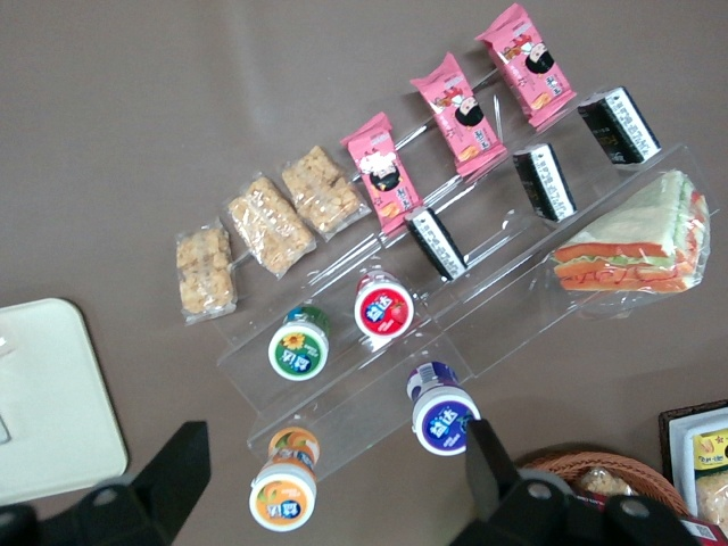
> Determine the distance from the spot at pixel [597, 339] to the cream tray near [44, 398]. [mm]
It's about 755 mm.
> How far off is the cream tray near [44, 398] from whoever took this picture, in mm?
Depth: 589 mm.
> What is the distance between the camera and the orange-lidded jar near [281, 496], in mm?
It's about 365 mm away.
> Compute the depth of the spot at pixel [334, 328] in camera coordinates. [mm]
Approximately 582 mm.
